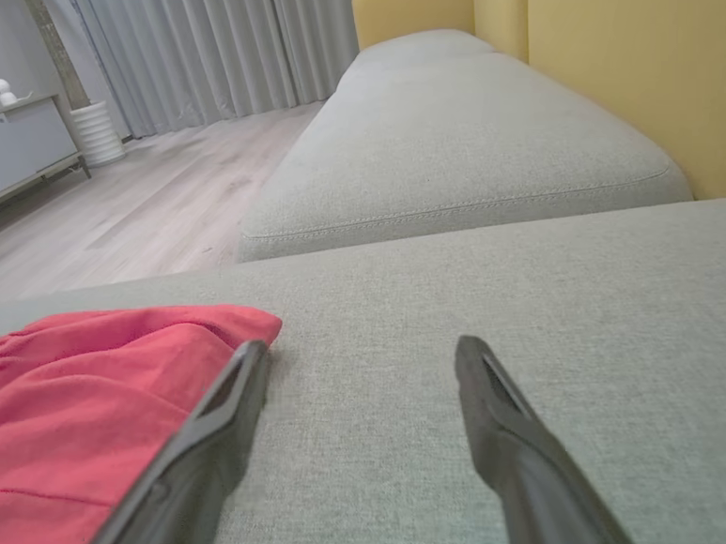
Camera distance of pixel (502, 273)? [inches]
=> About 11.8 in
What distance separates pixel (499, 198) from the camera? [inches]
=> About 20.7 in
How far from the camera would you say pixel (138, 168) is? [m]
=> About 2.782 m
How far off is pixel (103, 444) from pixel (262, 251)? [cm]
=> About 40.9 cm
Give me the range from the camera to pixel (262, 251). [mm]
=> About 570 mm
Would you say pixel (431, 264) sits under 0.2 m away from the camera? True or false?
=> False
